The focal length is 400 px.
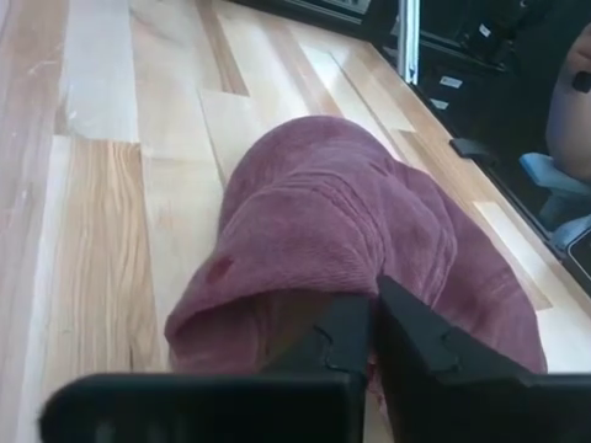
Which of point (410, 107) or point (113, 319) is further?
point (410, 107)

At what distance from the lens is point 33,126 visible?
0.23 metres

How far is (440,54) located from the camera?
1.964 feet

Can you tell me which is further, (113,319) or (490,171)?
(490,171)

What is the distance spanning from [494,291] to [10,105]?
0.874 feet

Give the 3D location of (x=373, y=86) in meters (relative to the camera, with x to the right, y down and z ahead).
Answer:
(0.089, -0.153, 0.448)

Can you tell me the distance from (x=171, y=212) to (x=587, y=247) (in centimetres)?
30.9

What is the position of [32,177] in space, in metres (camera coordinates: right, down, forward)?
(-0.127, -0.021, 0.207)

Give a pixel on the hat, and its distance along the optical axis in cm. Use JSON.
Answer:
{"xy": [333, 209], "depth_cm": 10.8}

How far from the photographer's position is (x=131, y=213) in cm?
21.0

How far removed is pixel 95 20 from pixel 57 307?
0.883ft

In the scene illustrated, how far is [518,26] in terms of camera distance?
0.60 metres

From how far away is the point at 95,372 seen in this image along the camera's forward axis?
152 mm

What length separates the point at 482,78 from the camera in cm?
65.0

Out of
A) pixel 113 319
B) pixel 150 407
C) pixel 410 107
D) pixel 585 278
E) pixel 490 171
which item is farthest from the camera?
pixel 410 107

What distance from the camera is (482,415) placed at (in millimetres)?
43

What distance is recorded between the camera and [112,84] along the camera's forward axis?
284 mm

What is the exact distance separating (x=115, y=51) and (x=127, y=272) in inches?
8.17
